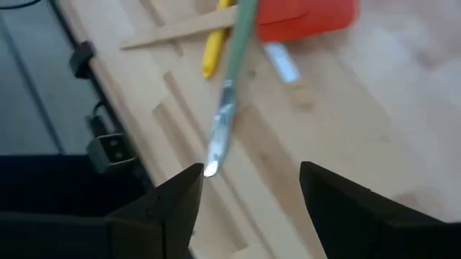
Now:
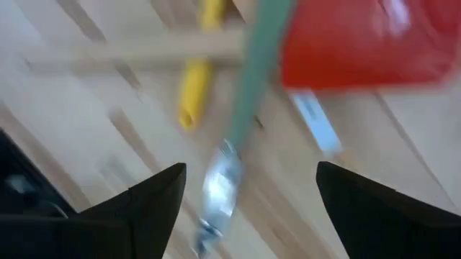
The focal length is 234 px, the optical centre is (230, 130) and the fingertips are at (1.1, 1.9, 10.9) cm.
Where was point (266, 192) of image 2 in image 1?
[255, 123]
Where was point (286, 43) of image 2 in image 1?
[258, 6]
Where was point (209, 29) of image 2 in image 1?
[220, 10]
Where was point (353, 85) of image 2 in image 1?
[305, 33]
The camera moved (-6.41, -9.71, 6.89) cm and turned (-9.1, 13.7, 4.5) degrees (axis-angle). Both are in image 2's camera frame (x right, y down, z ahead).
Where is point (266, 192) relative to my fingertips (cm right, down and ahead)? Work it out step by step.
In image 1: (255, 123)
Lens distortion: small
Without the rotation = (255, 123) rotated by (9.1, -13.7, -4.5) degrees = (197, 85)
Disparity in y = 85 - 192 = -107 px
Pixels from centre = 85 - 130 = -45 px
Depth = (focal length · move down - pixels from centre · move ahead) / disparity = (234 · (-9.71) - (-45) · 6.89) / (-107) = (-2272.14 - (-310.05)) / (-107) = -1962.09 / (-107) = 18.3 cm
Right of the camera = (x - centre x) · depth / focal length = (266 - 230) · 18.3 / 234 = 2.8 cm
Down from the camera = (y - centre y) · depth / focal length = (192 - 130) · 18.3 / 234 = 4.8 cm
From the fingertips = (right, down, depth) - fingertips = (2.8, 4.8, 18.3) - (1.1, 1.9, 10.9) = (1.7, 2.9, 7.4) cm
Would the fingertips close on that exact spot? no
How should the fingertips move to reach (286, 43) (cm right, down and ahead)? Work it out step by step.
In image 1: (258, 6)
Lens distortion: small
Without the rotation = (258, 6) rotated by (9.1, -13.7, -4.5) degrees = (189, -47)
Disparity in x = 189 - 286 = -97 px
Pixels from centre = 189 - 230 = -41 px
Depth = (focal length · move right - pixels from centre · move ahead) / disparity = (234 · (-6.41) - (-41) · 6.89) / (-97) = (-1499.94 - (-282.49)) / (-97) = -1217.45 / (-97) = 12.6 cm
Right of the camera = (x - centre x) · depth / focal length = (286 - 230) · 12.6 / 234 = 3.0 cm
Down from the camera = (y - centre y) · depth / focal length = (43 - 130) · 12.6 / 234 = -4.7 cm
From the fingertips = (right, down, depth) - fingertips = (3.0, -4.7, 12.6) - (1.1, 1.9, 10.9) = (1.9, -6.6, 1.7) cm
Would the fingertips close on that exact spot? no
